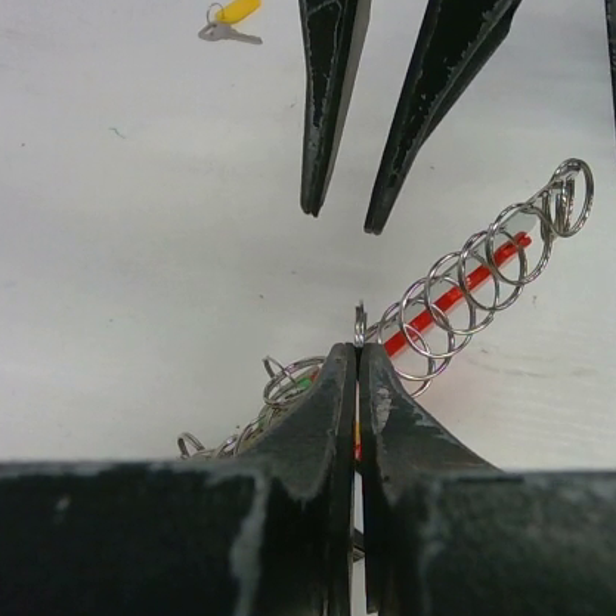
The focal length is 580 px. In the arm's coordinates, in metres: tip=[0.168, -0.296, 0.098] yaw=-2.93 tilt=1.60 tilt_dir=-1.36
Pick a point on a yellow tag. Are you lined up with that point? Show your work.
Yellow tag: pixel (245, 6)
Going straight down, the gripper lands at: (374, 487)
Gap right in the picture ~ -0.100 m
Gap up in the picture ~ 0.397 m
Picture right, in the arm's axes = (cos(yaw), sin(yaw)) = (cos(-2.93), sin(-2.93)) = (-0.978, -0.210)
Picture up, in the arm's axes = (-sin(yaw), cos(yaw)) = (0.210, -0.978)
Move = gap right * picture right + gap up * picture up = -0.100 * (-0.978, -0.210) + 0.397 * (0.210, -0.978) = (0.181, -0.367) m
Target = tip + move = (0.168, -0.296) + (0.181, -0.367) = (0.349, -0.663) m
Distance to move = sqrt(0.181**2 + (-0.367)**2) = 0.409 m
Lined up (within 0.02 m)? 0.409 >= 0.02, so no
